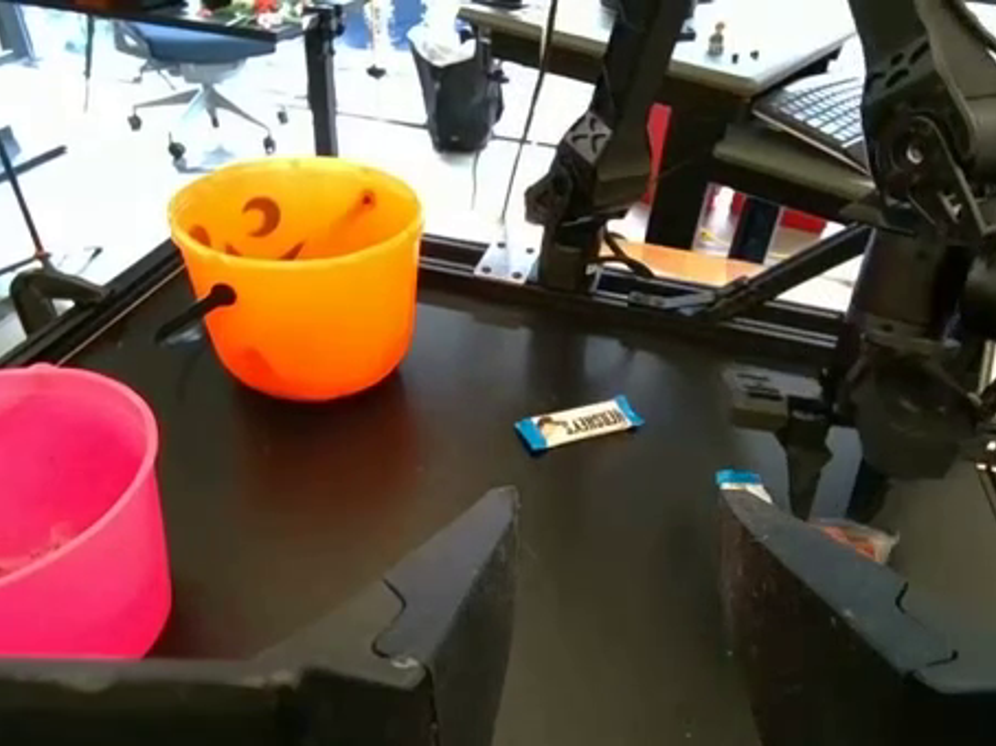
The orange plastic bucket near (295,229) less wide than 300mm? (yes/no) Yes
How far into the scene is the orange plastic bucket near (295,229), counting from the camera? 582mm
